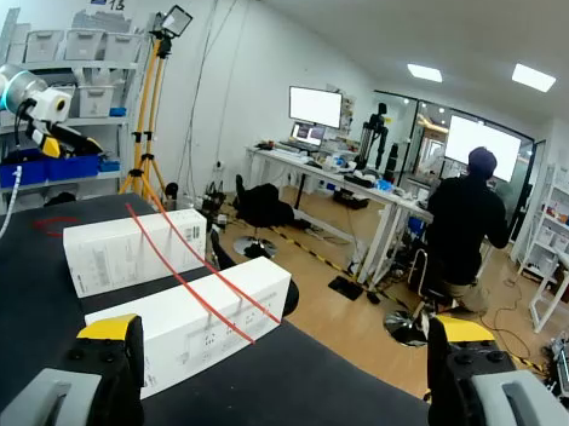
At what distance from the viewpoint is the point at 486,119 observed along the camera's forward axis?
12.954 feet

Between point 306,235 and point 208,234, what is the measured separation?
1.066 meters

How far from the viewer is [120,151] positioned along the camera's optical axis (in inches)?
74.82

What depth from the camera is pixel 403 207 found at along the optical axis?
154.8 cm

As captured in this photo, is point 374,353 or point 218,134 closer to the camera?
point 374,353

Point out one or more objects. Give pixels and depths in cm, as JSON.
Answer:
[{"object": "boxes", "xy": [189, 324], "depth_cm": 24.0}]

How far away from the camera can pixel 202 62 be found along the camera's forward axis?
90.28 inches

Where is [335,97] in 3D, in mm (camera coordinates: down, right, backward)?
(-1080, 480, -2183)

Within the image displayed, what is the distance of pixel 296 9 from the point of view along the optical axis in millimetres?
2579

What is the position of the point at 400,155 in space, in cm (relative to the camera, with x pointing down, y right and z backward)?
(-132.7, 267.5, -538.5)

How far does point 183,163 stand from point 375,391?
2762 mm

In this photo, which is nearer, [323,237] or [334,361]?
[334,361]

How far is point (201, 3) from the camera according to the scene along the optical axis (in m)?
1.930

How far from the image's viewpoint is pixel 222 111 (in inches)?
108.11

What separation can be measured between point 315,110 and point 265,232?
4.312ft

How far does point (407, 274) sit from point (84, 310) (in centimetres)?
243.5

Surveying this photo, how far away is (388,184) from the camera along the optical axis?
1.767 meters

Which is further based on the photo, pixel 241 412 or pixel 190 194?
pixel 190 194
